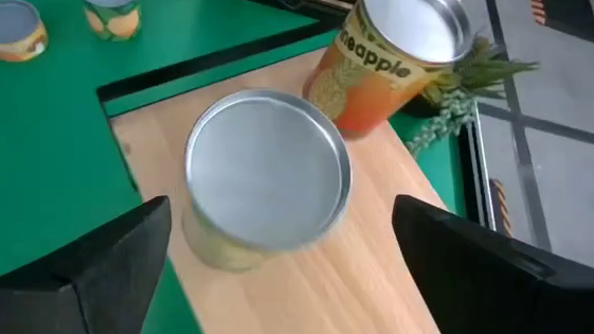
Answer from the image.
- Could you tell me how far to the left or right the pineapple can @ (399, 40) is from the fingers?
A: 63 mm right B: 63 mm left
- A
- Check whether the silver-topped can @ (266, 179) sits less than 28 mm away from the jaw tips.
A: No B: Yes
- A
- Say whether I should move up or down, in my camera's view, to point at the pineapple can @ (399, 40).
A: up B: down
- A
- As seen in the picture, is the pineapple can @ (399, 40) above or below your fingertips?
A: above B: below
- A
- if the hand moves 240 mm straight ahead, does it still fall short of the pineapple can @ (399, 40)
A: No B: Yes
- A
